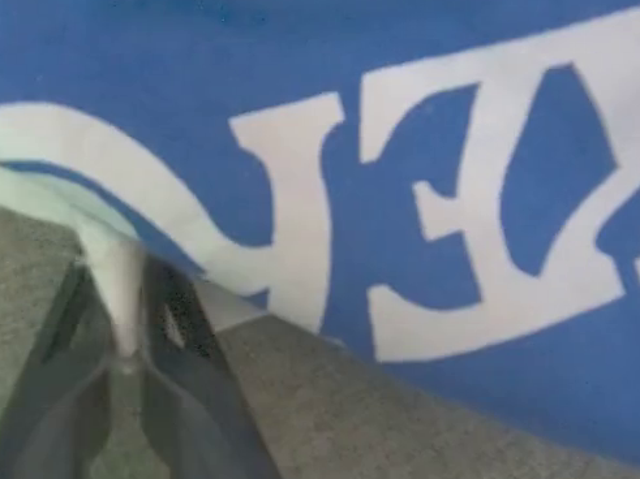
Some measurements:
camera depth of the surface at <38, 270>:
9.7 cm.
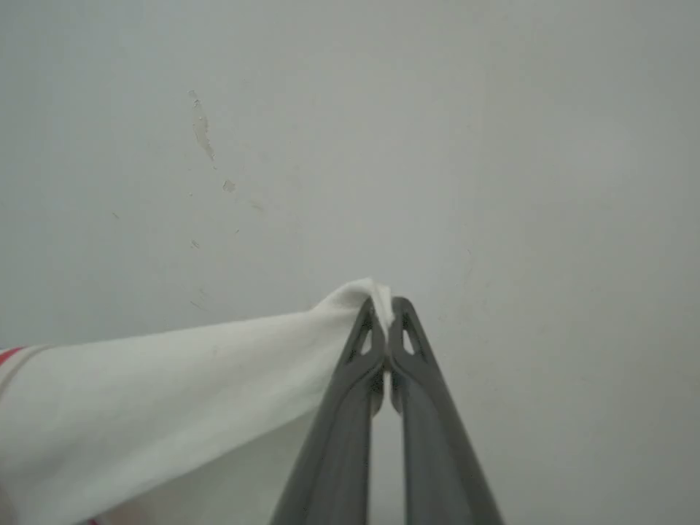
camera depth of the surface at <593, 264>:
44.7 cm.
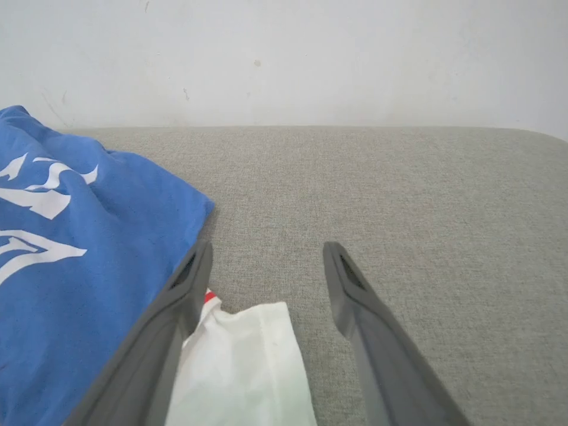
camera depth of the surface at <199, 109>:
51.6 cm.
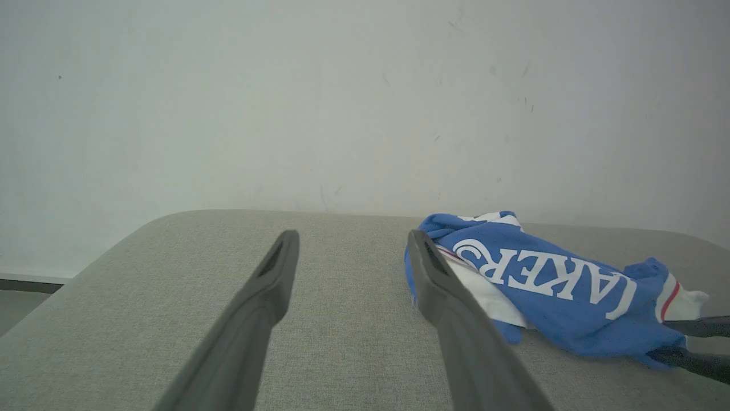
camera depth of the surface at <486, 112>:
57.2 cm.
